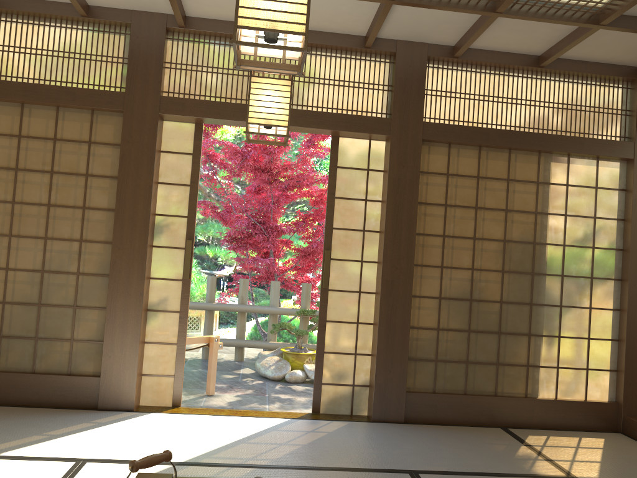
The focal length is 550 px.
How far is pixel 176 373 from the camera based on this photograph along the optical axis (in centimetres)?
429

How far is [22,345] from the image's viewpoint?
4095 millimetres

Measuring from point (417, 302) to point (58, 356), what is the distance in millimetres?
2767

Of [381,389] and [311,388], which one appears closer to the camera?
[381,389]

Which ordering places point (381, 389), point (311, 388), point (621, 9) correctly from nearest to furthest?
point (621, 9) → point (381, 389) → point (311, 388)

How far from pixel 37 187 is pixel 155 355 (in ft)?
5.07

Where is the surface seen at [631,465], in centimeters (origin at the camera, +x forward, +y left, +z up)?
(363, -206, -149)

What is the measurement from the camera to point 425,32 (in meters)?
4.20

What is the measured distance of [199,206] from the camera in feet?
26.6

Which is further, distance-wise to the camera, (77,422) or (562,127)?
(562,127)

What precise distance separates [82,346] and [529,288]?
3.54m

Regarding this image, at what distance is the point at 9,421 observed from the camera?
3.62 m

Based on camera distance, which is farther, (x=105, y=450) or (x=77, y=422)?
(x=77, y=422)

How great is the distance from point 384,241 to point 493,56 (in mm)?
1751

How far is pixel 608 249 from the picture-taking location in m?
4.58

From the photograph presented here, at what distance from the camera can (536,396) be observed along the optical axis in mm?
4476

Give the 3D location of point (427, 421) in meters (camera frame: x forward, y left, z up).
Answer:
(4.33, -0.86, -1.43)

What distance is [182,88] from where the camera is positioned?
428cm

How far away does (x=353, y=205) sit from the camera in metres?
4.49

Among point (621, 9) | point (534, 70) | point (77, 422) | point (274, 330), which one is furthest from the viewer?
point (274, 330)

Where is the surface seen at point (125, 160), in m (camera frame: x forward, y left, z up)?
(4.13, 1.44, 0.58)

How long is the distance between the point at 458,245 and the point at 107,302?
2.75 metres

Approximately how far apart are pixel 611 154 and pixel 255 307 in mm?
4225
